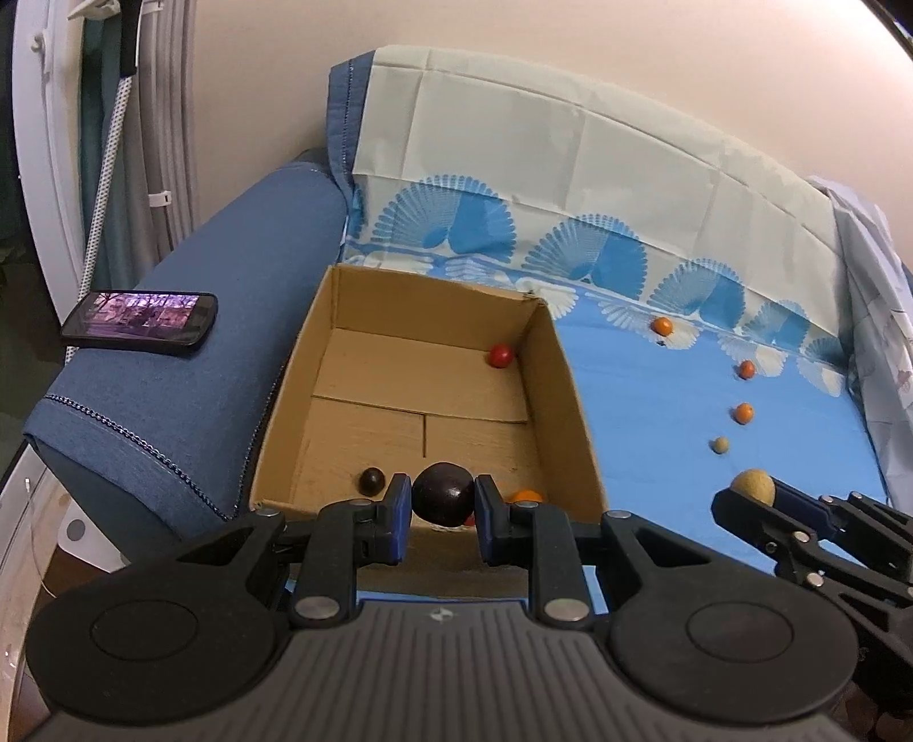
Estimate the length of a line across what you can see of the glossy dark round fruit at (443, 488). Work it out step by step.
Real size: about 2.3 cm
Edge pixels: (443, 462), (443, 525)
Apparent size = 525 - 462 = 63 px
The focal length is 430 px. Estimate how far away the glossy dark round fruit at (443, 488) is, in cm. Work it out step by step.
Distance from the camera = focal length * real size / apparent size = 430 * 2.3 / 63 = 15.7 cm
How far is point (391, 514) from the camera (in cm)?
10.6
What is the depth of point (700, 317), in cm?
85.8
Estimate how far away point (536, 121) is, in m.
0.661
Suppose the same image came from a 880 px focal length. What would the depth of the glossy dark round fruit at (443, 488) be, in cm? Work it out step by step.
Distance from the camera = focal length * real size / apparent size = 880 * 2.3 / 63 = 32.1 cm
